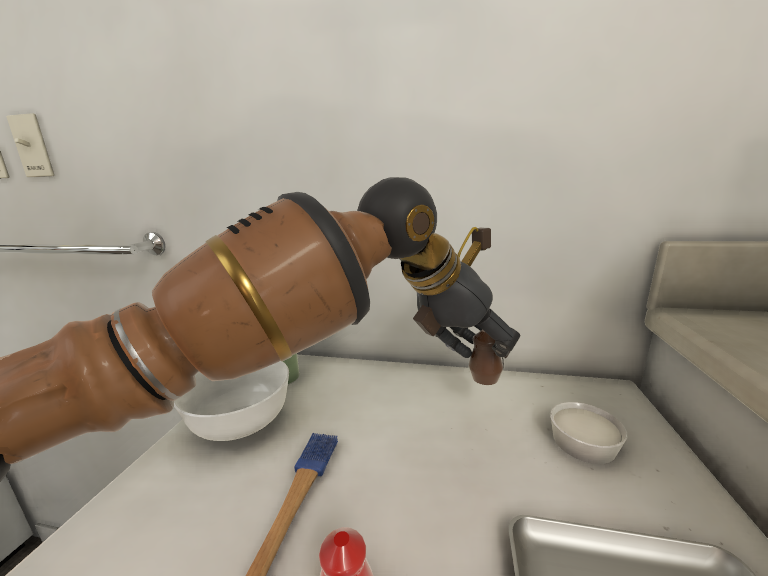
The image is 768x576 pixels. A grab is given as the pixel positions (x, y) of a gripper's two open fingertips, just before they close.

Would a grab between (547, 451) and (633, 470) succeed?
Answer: No

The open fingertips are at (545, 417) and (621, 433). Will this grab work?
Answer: Yes

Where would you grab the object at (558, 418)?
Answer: [[545, 433], [627, 458]]

